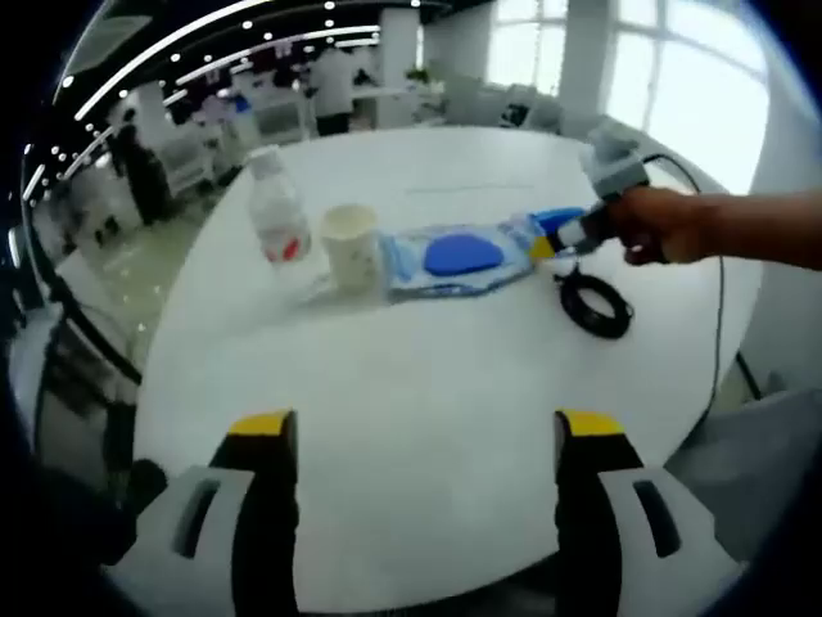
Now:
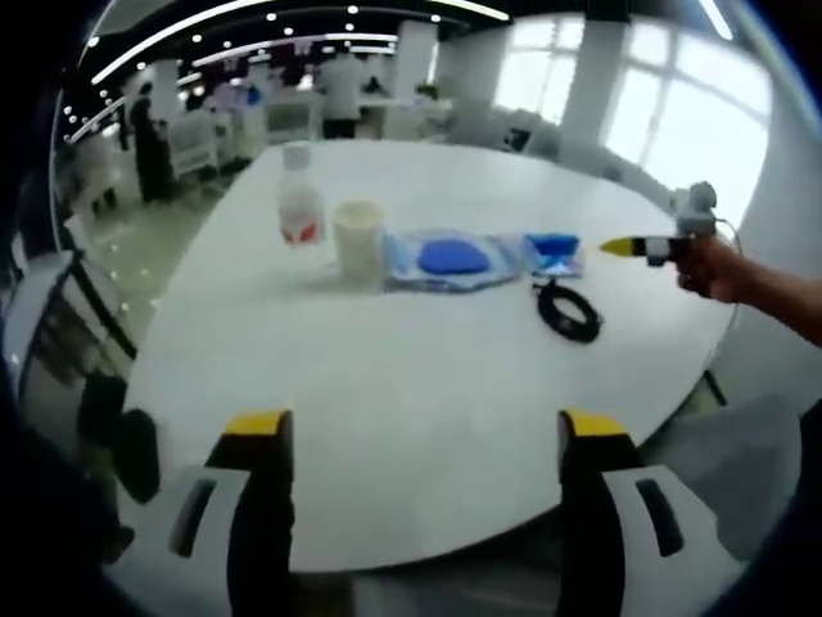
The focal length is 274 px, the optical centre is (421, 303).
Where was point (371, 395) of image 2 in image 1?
[381, 429]
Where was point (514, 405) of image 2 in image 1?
[541, 424]
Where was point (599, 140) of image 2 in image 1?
[599, 108]
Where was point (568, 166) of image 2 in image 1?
[571, 137]
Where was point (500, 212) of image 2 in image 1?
[508, 195]
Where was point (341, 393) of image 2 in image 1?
[347, 430]
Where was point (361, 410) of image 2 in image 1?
[371, 448]
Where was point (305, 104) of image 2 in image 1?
[293, 106]
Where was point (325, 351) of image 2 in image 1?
[327, 382]
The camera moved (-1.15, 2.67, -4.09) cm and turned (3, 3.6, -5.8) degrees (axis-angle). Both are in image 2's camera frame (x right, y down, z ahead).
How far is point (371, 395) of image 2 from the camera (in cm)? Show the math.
Same point in image 1: (381, 429)
Lens distortion: too large to triangulate
Estimated depth ~ 24.5 cm
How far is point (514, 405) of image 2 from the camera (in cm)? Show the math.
Same point in image 1: (541, 424)
Lens distortion: too large to triangulate
Estimated depth ~ 25.4 cm
